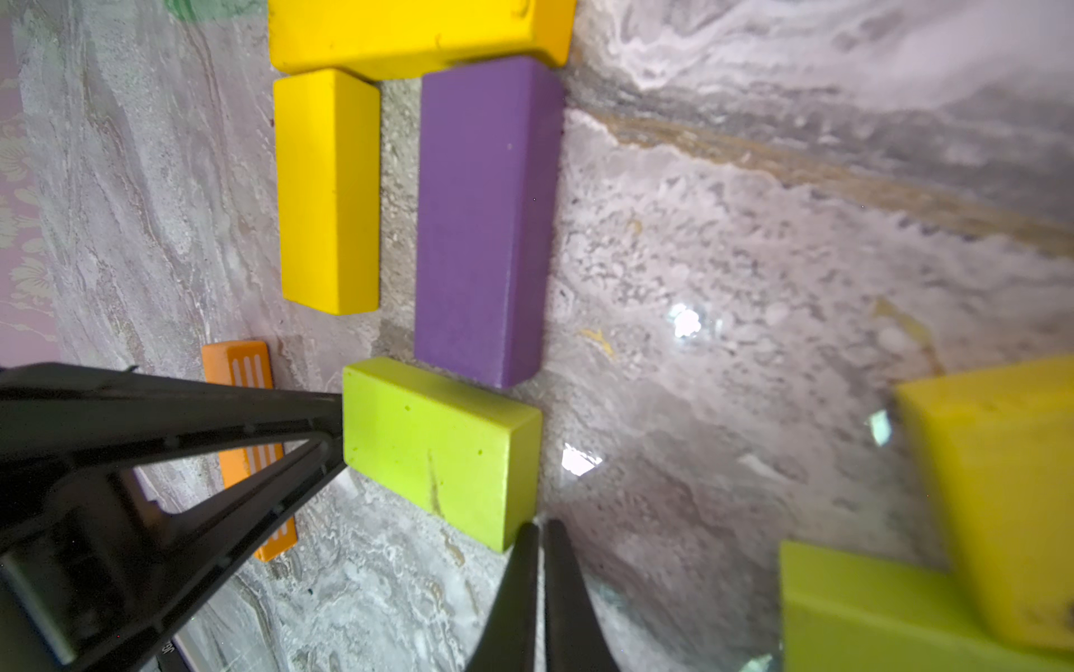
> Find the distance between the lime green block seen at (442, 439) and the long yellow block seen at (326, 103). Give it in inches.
Somewhere around 3.4 in.
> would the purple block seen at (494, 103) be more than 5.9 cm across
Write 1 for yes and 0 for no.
0
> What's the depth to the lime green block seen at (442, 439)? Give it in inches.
Approximately 3.7 in.
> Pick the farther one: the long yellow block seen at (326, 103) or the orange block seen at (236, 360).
The orange block is farther.
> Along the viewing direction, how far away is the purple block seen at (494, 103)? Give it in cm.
7.3 cm or so.
